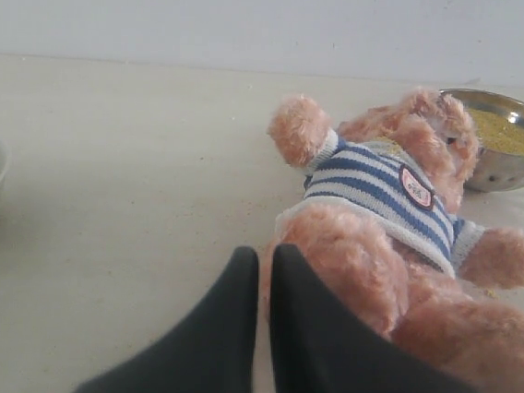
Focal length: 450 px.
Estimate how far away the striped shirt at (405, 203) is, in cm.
32.9
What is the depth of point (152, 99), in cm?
58.3
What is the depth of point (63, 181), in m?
0.43
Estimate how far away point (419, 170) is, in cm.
33.4
